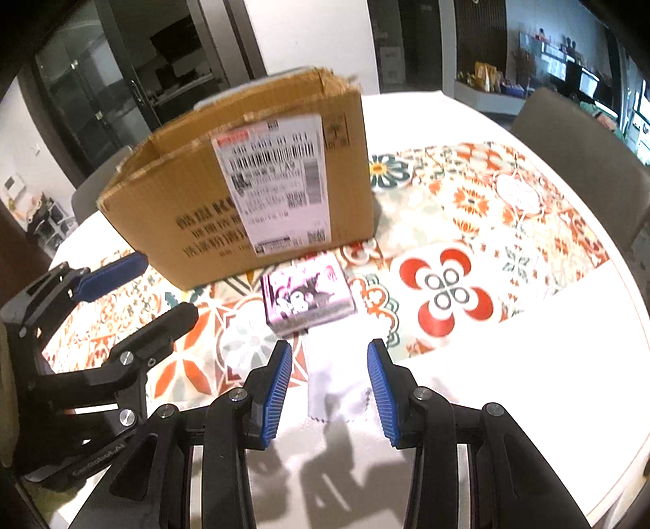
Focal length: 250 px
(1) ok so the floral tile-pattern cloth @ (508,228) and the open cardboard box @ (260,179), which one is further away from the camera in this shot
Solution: The floral tile-pattern cloth
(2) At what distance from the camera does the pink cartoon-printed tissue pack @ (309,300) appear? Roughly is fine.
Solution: About 191 mm
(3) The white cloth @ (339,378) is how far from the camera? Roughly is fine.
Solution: About 183 mm
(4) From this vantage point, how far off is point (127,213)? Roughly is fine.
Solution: About 152 mm
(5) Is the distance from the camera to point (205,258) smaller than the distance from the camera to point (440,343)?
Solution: No
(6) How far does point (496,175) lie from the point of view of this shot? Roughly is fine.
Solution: About 276 mm
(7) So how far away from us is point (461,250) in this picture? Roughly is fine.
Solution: About 224 mm
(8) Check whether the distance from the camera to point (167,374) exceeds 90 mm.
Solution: Yes
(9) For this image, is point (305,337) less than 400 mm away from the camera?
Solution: Yes
